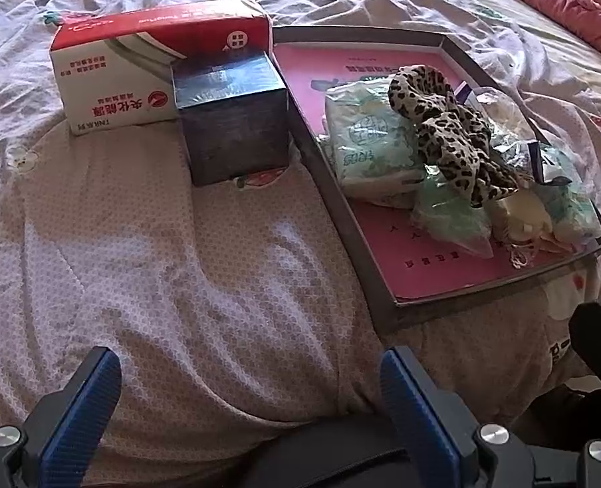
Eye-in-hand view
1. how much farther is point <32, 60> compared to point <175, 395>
163 mm
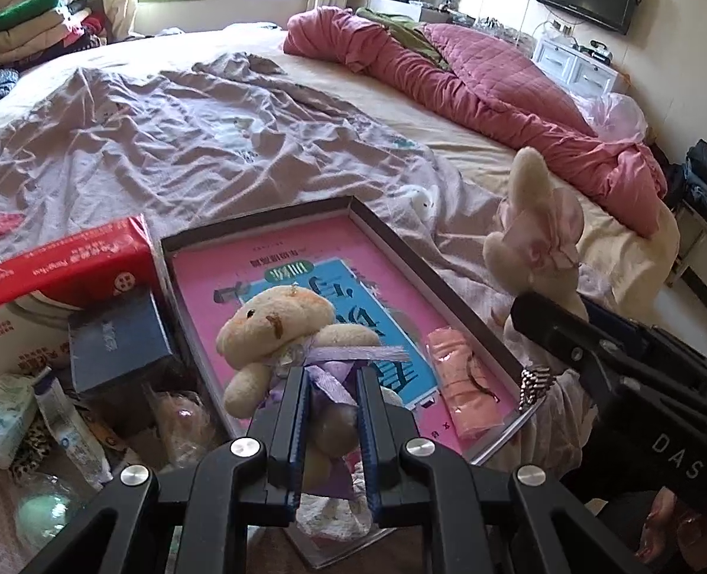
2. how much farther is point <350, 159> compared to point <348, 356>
416 mm
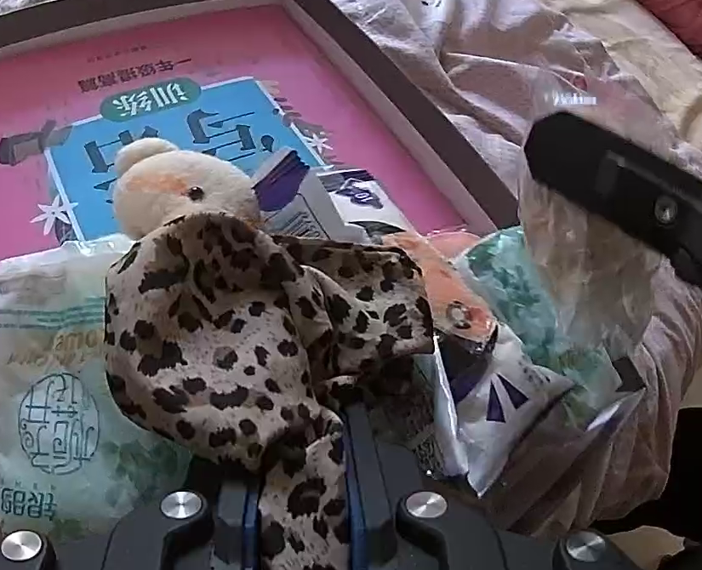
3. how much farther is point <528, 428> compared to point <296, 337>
30 mm
